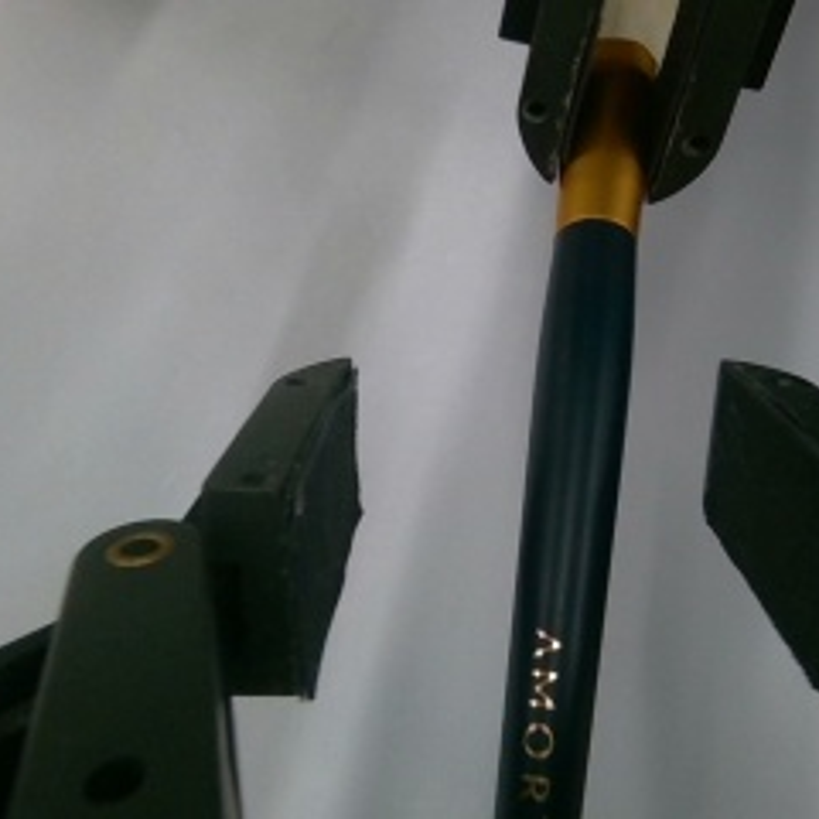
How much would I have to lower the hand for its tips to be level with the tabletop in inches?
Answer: 2.9 inches
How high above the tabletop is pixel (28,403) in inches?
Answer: 0.0 inches
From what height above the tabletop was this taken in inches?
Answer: 6.9 inches
